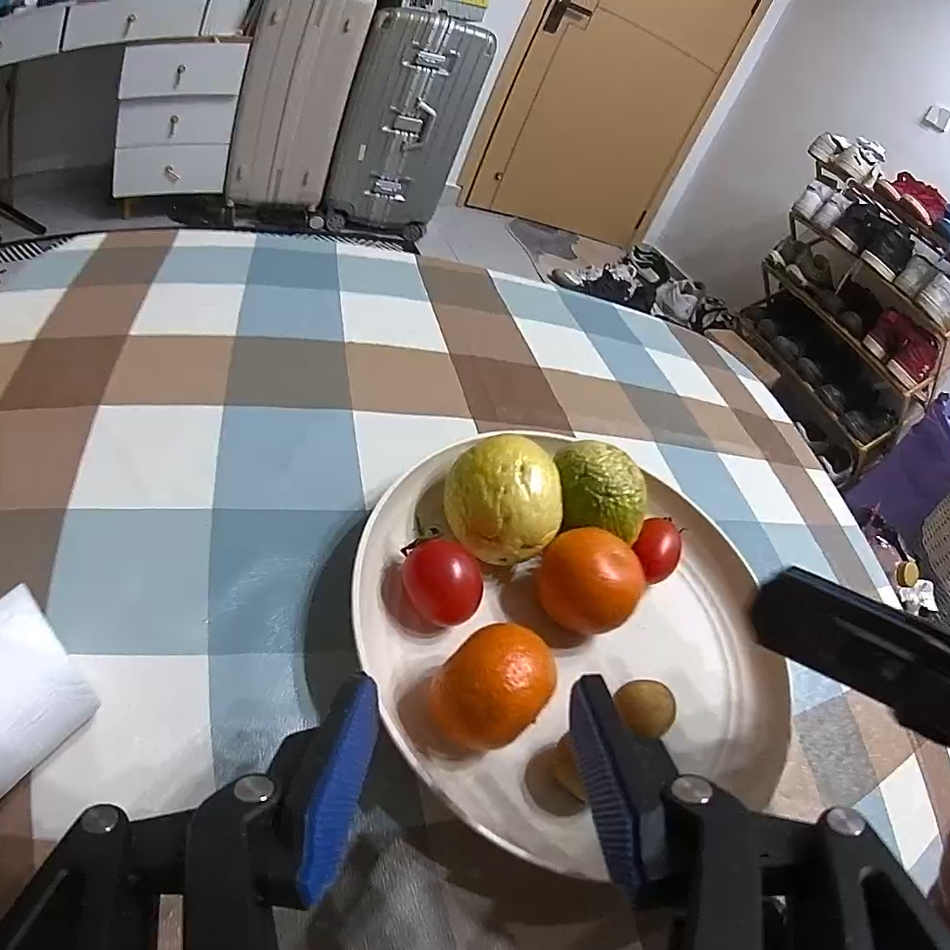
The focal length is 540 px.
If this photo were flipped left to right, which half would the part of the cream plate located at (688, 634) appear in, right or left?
left
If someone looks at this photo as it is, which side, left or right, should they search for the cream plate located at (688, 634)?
right
